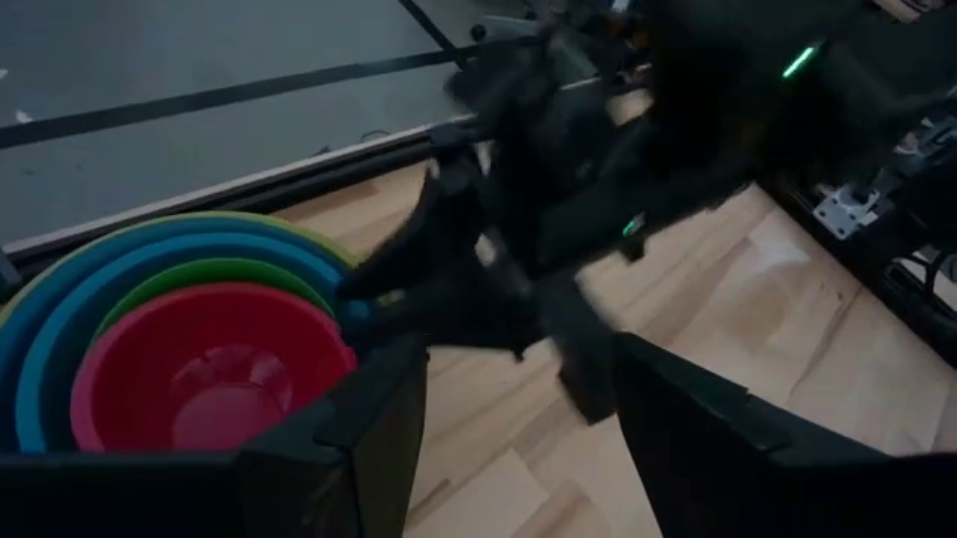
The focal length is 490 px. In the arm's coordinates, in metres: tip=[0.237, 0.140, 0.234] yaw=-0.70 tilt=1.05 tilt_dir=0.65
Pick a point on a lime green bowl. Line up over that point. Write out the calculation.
Lime green bowl: at (210, 277)
Going straight down, the gripper lands at: (359, 535)
Offset right in the picture ≈ -0.110 m
Offset up in the picture ≈ 0.104 m
Picture right, in the arm's axes = (cos(yaw), sin(yaw)) = (cos(-0.70), sin(-0.70)) = (0.765, -0.644)
Picture up, in the arm's axes = (-sin(yaw), cos(yaw)) = (0.644, 0.765)
Move = offset right × picture right + offset up × picture up = -0.110 × (0.765, -0.644) + 0.104 × (0.644, 0.765) = (-0.017, 0.150) m
New position = tip + move = (0.237, 0.140) + (-0.017, 0.150) = (0.220, 0.290) m
Length of the move = √((-0.017)² + 0.150²) = 0.151 m
Lined up before moving (within 0.02 m)? 0.151 ≥ 0.02, so no
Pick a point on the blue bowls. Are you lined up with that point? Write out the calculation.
Blue bowls: at (62, 329)
Going straight down, the gripper lands at: (359, 535)
Offset right in the picture ≈ -0.155 m
Offset up in the picture ≈ 0.058 m
Picture right, in the arm's axes = (cos(yaw), sin(yaw)) = (cos(-0.70), sin(-0.70)) = (0.765, -0.644)
Picture up, in the arm's axes = (-sin(yaw), cos(yaw)) = (0.644, 0.765)
Move = offset right × picture right + offset up × picture up = -0.155 × (0.765, -0.644) + 0.058 × (0.644, 0.765) = (-0.081, 0.144) m
New position = tip + move = (0.237, 0.140) + (-0.081, 0.144) = (0.156, 0.284) m
Length of the move = √((-0.081)² + 0.144²) = 0.165 m
Lined up (within 0.02 m)? 0.165 ≥ 0.02, so no
